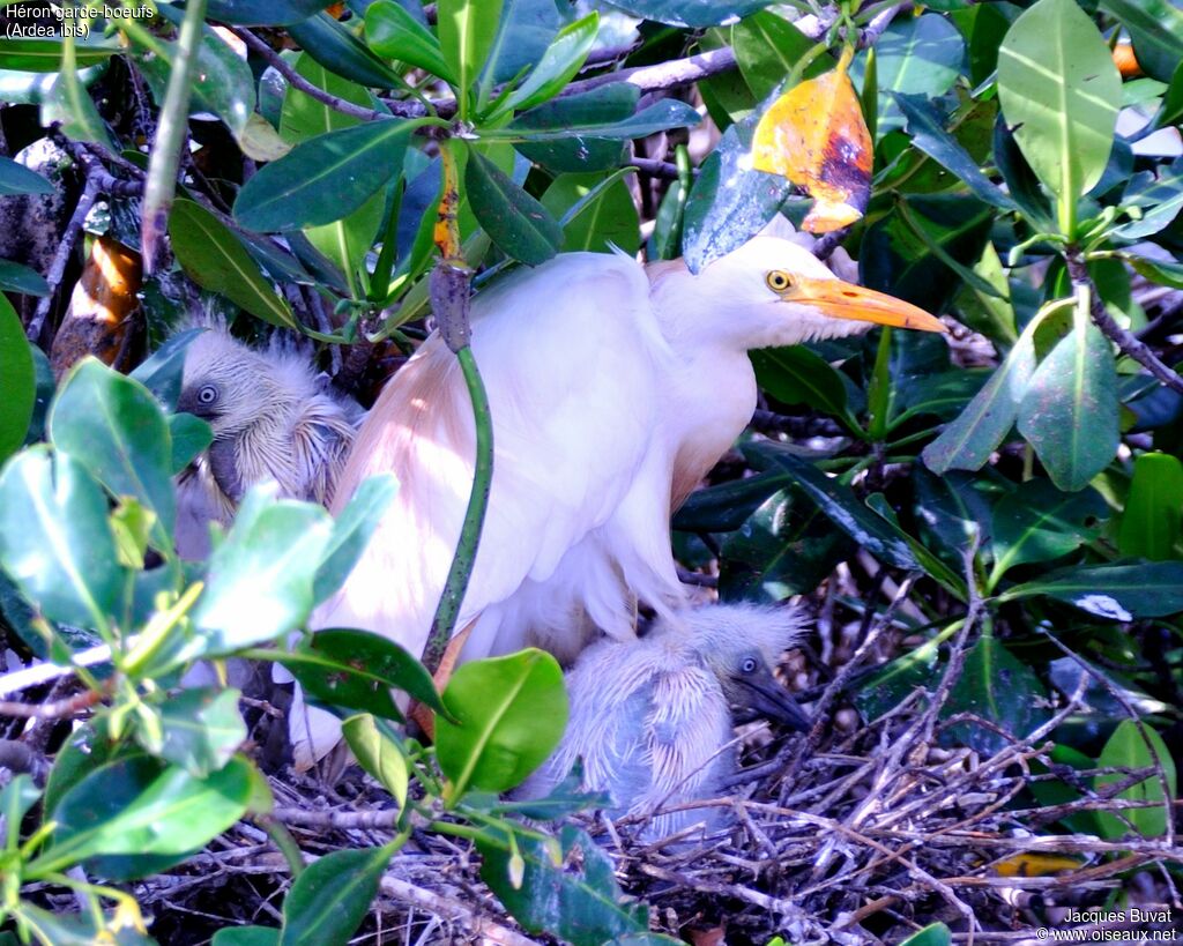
The real-world width of the second downy chick at x=257, y=431 is close to 8.4cm.
From the image, the width of the downy chick at x=674, y=710 is estimated at 7.5cm.
The Euclidean distance from the downy chick at x=674, y=710 to the cattle egret adult at x=578, y=440 measures 10.0cm.
